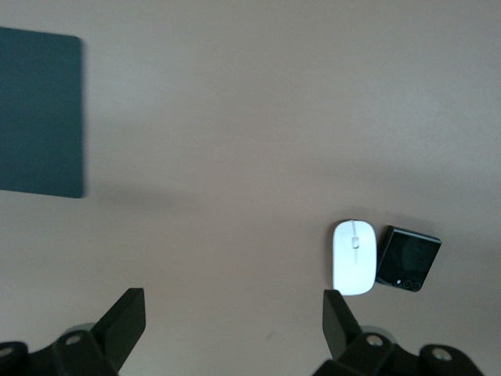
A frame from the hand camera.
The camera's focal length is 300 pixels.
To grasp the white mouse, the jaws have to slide right.
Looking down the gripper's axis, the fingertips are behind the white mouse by 24.5 centimeters.
